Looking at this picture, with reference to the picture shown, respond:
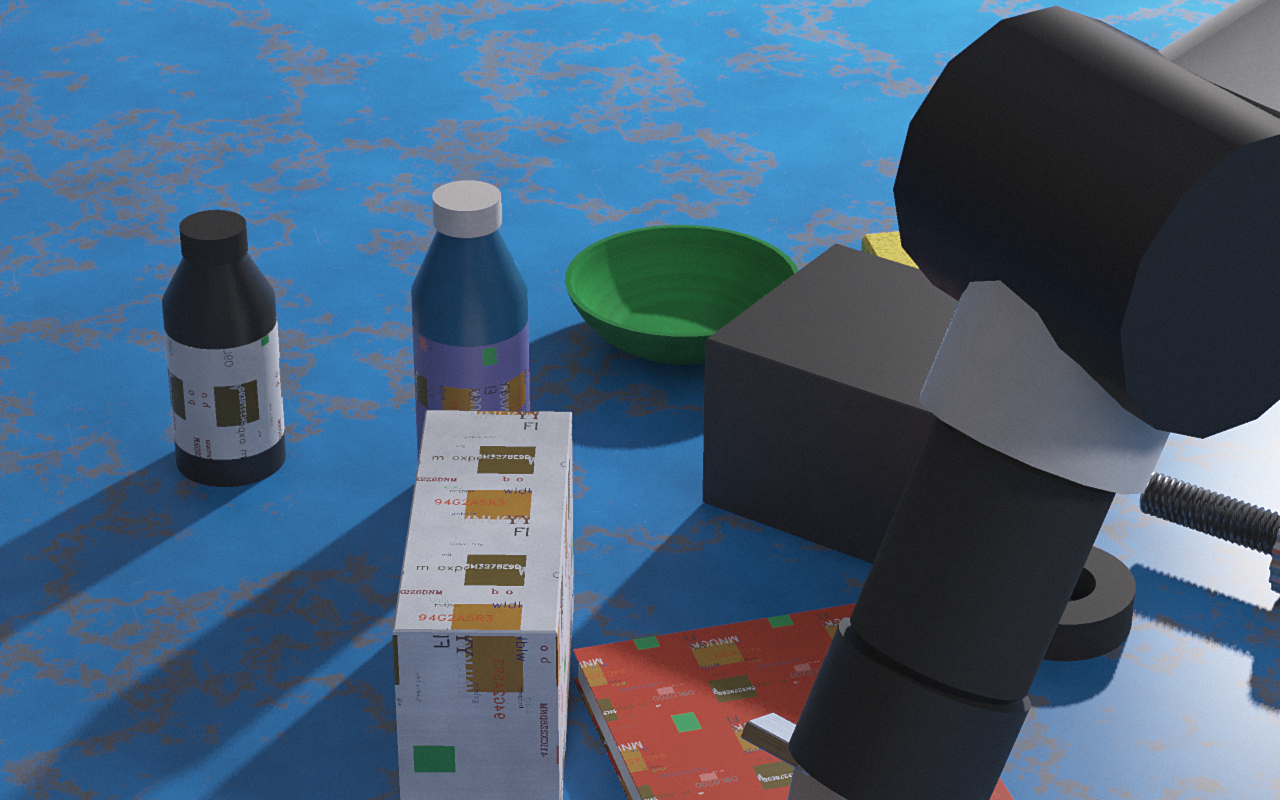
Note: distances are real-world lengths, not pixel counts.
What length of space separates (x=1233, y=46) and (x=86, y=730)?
1.939 feet

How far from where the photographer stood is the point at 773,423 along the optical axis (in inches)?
50.73

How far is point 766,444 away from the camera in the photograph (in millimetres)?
1296

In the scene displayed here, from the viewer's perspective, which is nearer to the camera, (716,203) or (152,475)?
(152,475)

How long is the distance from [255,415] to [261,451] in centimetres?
2.0

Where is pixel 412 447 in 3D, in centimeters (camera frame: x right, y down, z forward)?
(-10.8, 2.2, 137.5)

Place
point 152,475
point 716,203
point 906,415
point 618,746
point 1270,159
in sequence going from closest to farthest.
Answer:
point 1270,159
point 618,746
point 906,415
point 152,475
point 716,203

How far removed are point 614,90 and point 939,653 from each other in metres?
0.948

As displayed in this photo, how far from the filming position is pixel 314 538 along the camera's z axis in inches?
51.48

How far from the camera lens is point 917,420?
1.241 meters

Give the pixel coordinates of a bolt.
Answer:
[1215,517]

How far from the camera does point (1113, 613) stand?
1226 mm

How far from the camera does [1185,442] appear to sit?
1.382 metres

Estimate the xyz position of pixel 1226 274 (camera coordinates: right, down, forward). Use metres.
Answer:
(0.157, -0.034, 0.776)

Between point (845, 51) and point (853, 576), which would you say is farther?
point (845, 51)

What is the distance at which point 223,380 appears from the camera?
1316 millimetres

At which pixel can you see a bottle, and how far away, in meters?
[223, 357], 1.310 meters

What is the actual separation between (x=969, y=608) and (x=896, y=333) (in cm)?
48.8

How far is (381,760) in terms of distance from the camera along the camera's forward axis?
1168 mm
